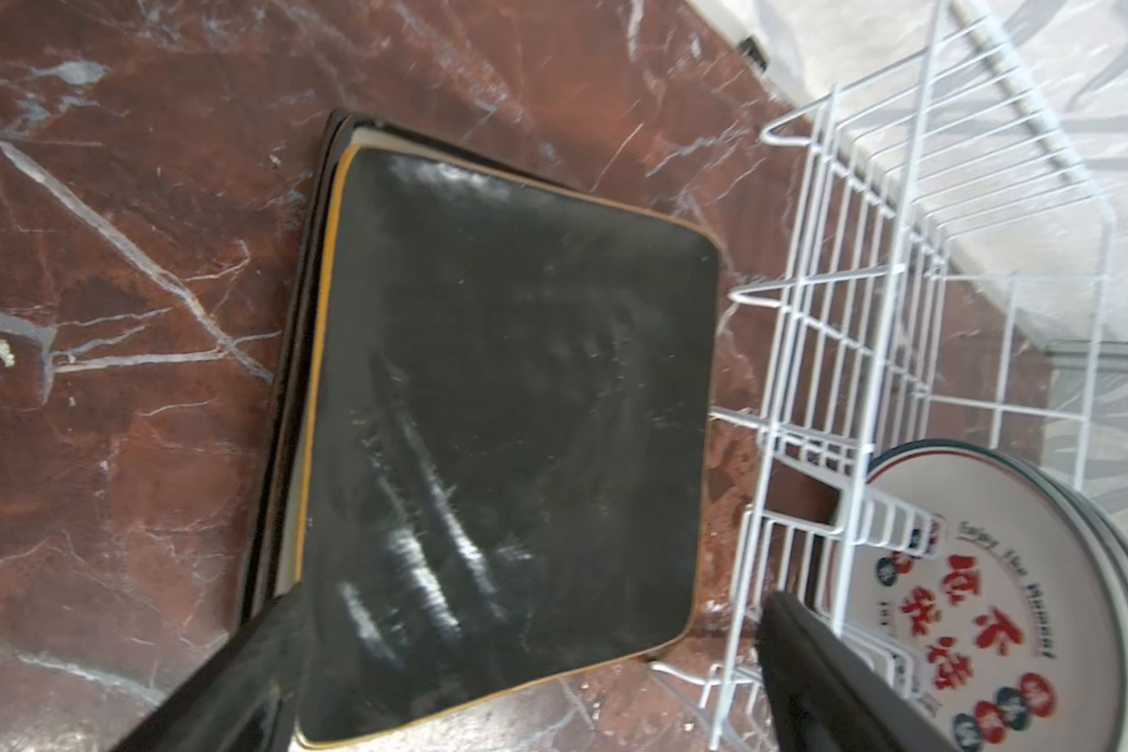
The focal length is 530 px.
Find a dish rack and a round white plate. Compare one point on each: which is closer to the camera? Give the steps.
Dish rack: pixel (939, 154), depth ≈ 46.4 cm
Round white plate: pixel (1007, 612), depth ≈ 29.7 cm
Comparison: 29.7 < 46.4
Closer: round white plate
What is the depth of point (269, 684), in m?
0.08
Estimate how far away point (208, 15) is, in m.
0.20
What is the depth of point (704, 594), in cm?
35.1
